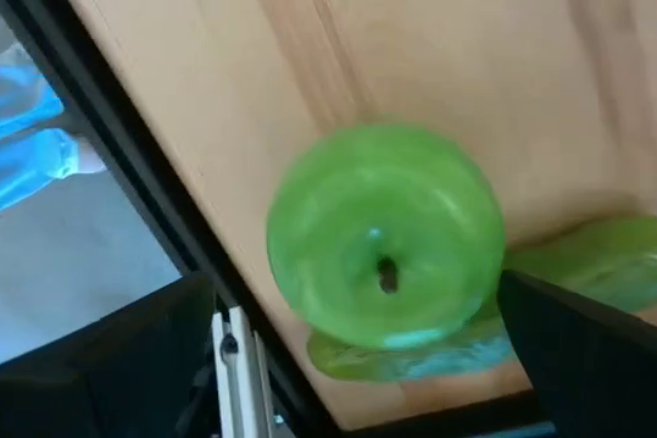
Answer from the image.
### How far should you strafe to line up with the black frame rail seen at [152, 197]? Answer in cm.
Left: 9.1 centimeters

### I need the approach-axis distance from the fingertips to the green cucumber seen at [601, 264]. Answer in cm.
4.3 centimeters

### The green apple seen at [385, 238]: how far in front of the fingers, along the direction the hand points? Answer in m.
0.018 meters

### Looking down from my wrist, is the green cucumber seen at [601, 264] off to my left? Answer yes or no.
No

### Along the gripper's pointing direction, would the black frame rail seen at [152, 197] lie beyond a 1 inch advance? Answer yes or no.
Yes

